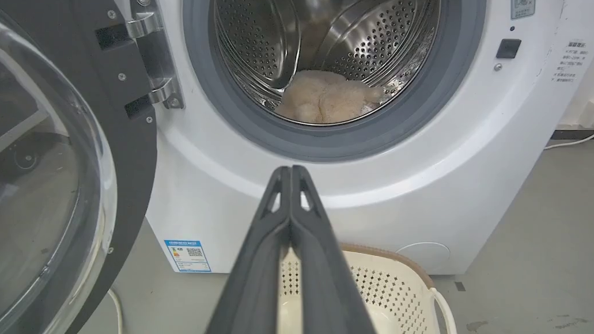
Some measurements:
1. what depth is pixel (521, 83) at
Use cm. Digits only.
32.8
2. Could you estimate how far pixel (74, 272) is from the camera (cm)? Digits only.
23.0
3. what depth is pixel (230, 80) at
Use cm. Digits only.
38.5
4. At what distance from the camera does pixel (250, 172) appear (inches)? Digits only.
17.4
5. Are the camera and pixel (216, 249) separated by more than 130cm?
No.
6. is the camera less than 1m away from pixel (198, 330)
Yes.
